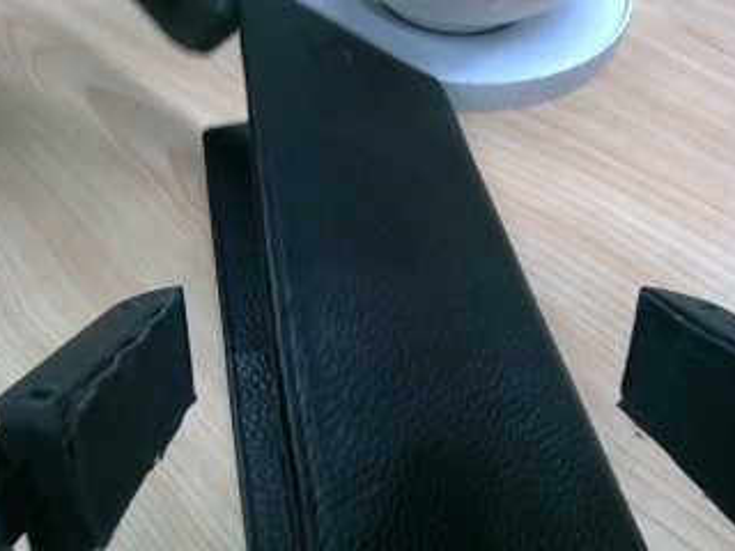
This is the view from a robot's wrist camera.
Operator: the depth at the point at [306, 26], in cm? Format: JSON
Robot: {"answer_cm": 17.1}
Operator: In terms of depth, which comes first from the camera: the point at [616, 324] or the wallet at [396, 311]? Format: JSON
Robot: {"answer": "wallet at [396, 311]"}
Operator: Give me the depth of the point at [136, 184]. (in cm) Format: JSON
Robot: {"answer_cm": 19.2}
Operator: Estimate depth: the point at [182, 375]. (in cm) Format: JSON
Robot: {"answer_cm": 8.5}
